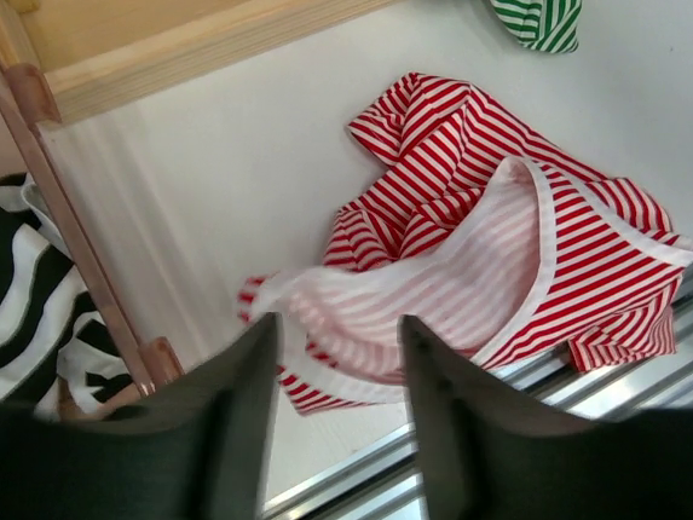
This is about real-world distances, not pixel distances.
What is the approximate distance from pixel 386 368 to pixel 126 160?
268mm

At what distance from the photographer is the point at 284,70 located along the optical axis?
408 mm

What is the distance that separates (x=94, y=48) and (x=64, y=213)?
179 millimetres

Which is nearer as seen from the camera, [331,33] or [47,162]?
[47,162]

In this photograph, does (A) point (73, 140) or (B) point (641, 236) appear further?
(A) point (73, 140)

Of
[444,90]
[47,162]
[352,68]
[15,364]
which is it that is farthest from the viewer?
[352,68]

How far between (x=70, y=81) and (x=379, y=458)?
0.374m

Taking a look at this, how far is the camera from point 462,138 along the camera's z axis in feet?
1.260

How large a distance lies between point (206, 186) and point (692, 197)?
0.445 metres

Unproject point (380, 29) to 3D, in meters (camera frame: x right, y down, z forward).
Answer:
(0.030, -0.205, 0.419)

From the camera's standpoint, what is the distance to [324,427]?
1.264 feet

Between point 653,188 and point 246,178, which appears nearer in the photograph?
point 246,178

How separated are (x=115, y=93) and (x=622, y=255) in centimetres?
40.8

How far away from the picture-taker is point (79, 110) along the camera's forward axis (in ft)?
1.218

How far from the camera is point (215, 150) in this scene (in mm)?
396

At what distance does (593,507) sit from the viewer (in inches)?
2.43

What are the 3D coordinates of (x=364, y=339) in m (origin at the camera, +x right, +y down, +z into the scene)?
(0.013, 0.056, 0.336)

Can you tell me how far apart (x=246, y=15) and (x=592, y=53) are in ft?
1.043

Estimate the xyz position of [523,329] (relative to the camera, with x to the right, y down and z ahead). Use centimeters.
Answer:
(13.0, 5.1, 34.6)

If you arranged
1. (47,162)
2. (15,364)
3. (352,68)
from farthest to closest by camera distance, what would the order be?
(352,68) > (15,364) > (47,162)

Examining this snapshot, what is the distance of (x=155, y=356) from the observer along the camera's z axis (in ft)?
0.839

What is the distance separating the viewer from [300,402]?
357mm

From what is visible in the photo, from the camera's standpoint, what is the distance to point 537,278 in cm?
34.3
